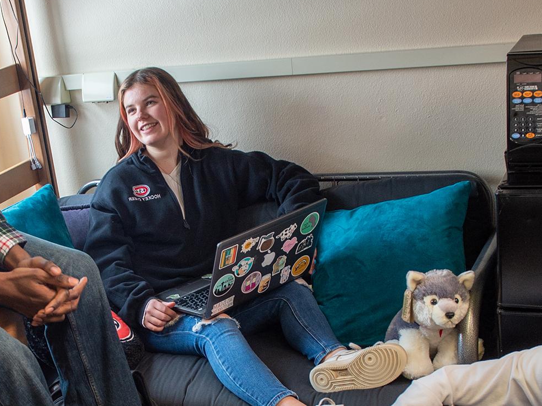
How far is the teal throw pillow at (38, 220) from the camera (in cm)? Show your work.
Opposite edges: (46, 184), (72, 248)
Actual size ≈ 21.3 cm
Size in pixels = sqrt((72 - 46)^2 + (248 - 184)^2) = 69 px
Focal length ≈ 760 px
Distance = focal length * actual size / size in pixels = 760 * 21.3 / 69 = 234.6 cm
